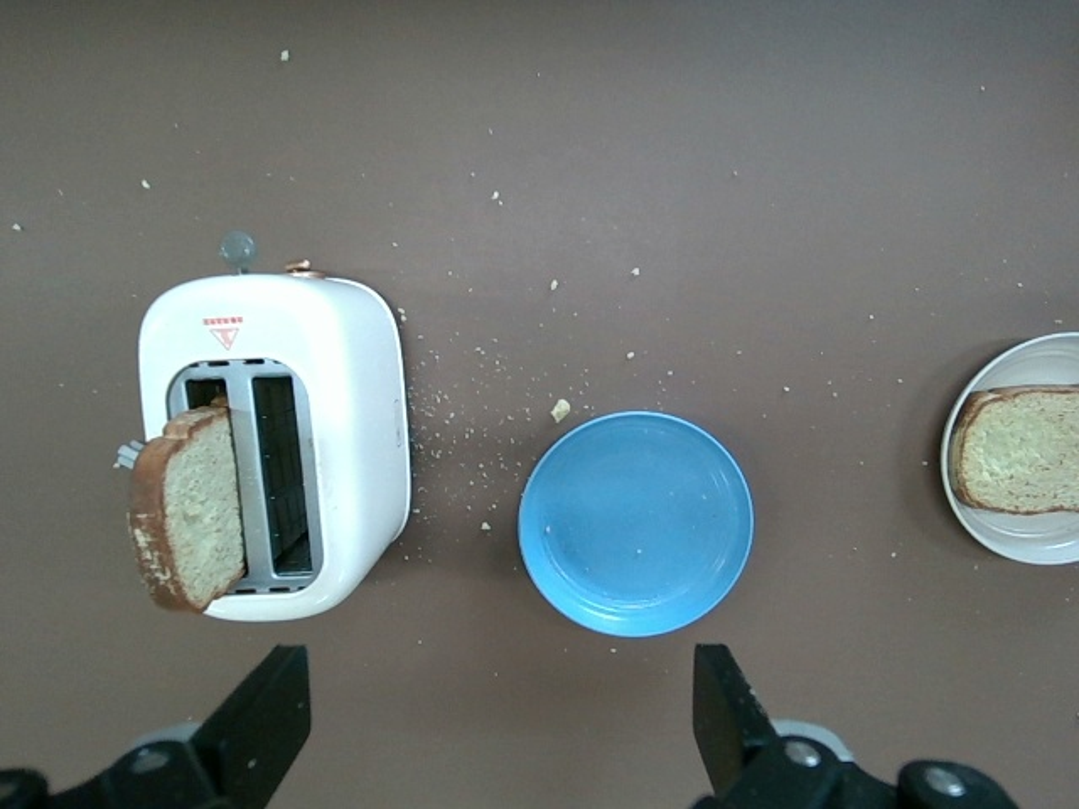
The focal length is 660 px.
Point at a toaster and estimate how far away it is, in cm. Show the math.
Position in the image: (297, 344)
Edge pixels: (254, 273), (308, 616)
Size in pixels = √((308 - 254)² + (616 - 273)²) = 347 px
Real size ≈ 21.6 cm
Depth = focal length × real size / size in pixels = 660 × 21.6 / 347 = 41.1 cm
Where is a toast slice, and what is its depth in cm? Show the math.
Position in the image: (186, 523)
Edge pixels: (174, 419), (193, 610)
Size in pixels = √((193 - 174)² + (610 - 419)²) = 192 px
Real size ≈ 10.6 cm
Depth = focal length × real size / size in pixels = 660 × 10.6 / 192 = 36.4 cm
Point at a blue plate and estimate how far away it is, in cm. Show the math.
Position in the image: (634, 521)
Edge pixels: (520, 524), (752, 524)
Size in pixels = 752 - 520 = 232 px
Real size ≈ 19.7 cm
Depth = focal length × real size / size in pixels = 660 × 19.7 / 232 = 56.0 cm
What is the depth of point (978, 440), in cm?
54.0
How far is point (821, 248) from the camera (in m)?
0.539
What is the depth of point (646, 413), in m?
0.538
